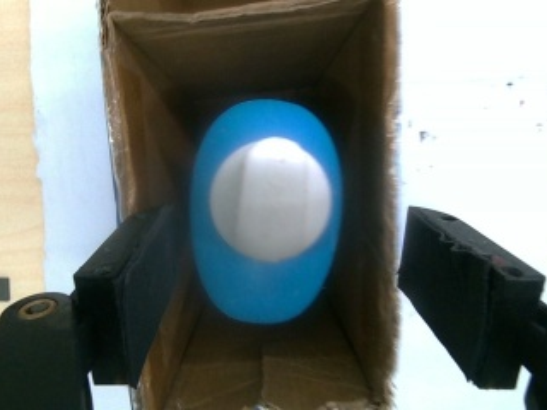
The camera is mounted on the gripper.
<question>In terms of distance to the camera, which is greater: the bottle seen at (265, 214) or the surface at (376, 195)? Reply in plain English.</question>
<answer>Probably the surface at (376, 195).</answer>
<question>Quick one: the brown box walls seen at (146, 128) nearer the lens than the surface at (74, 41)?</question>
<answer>Yes</answer>
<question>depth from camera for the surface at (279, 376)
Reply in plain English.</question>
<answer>16.1 centimeters.</answer>
